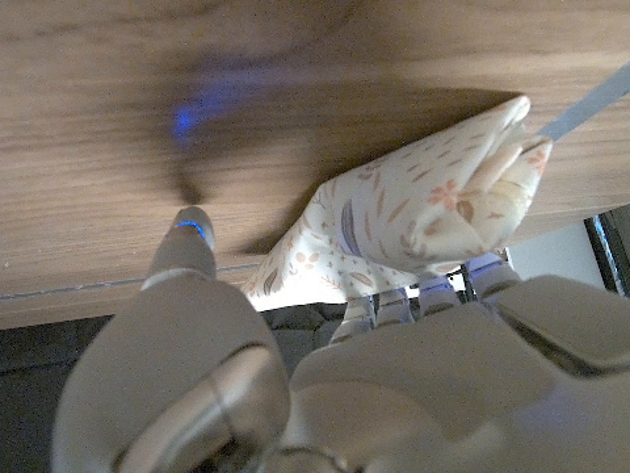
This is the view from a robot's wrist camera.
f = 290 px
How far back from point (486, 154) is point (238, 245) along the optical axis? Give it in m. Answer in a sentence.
Seen from the camera, point (238, 245) lies further off than point (486, 154) by about 0.134 m.

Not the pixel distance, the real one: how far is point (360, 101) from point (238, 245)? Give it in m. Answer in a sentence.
distance from point (360, 101) to point (238, 245) is roughly 0.160 m

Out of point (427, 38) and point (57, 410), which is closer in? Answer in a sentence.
In this photo, of point (427, 38) and point (57, 410), the one closer to the camera is point (427, 38).

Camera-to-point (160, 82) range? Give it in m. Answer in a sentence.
The z-distance from the camera to point (160, 82) is 0.082 m.

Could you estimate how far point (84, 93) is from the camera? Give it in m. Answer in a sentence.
The camera is separated from point (84, 93) by 0.081 m.

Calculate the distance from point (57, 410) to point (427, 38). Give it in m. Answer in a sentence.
Measured point to point, point (57, 410) and point (427, 38) are 0.826 m apart.

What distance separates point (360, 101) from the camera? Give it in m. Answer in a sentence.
The camera's distance to point (360, 101) comes out to 0.101 m.

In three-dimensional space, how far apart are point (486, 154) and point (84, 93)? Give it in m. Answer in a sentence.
The segment joining point (486, 154) and point (84, 93) has a length of 0.122 m.

